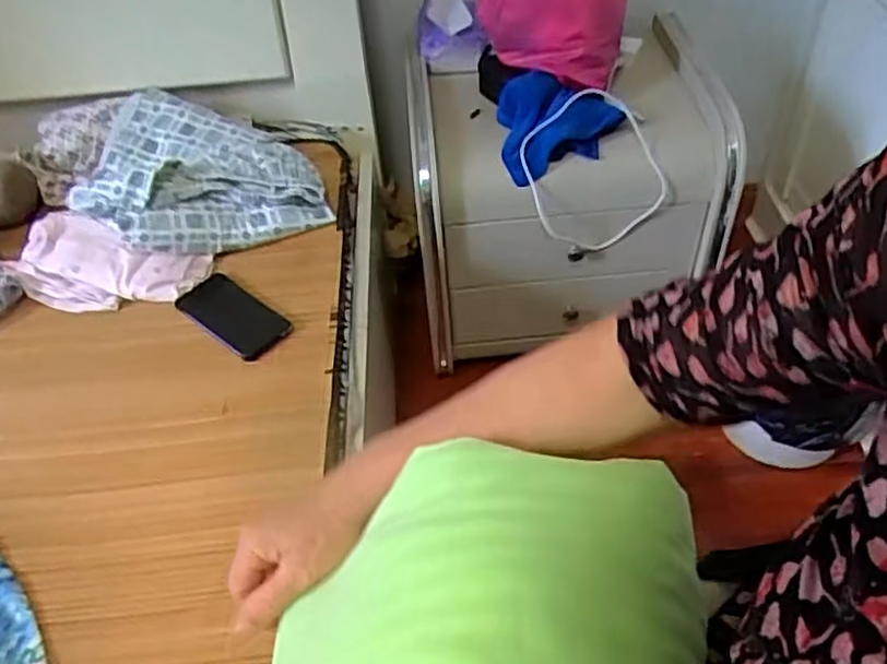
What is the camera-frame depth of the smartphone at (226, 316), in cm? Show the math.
Edge pixels: (195, 285), (274, 346)
True size parallel to the image plane ~ 12.6 cm
Size in pixels = sqrt((274 - 195)**2 + (346 - 285)**2) = 100 px
Focal length ~ 750 px
Depth = focal length * true size / size in pixels = 750 * 12.6 / 100 = 94.5 cm
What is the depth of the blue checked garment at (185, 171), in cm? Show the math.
Edge pixels: (111, 125), (336, 219)
True size parallel to the image plane ~ 35.4 cm
Size in pixels = sqrt((336 - 111)**2 + (219 - 125)**2) = 244 px
Depth = focal length * true size / size in pixels = 750 * 35.4 / 244 = 108.8 cm
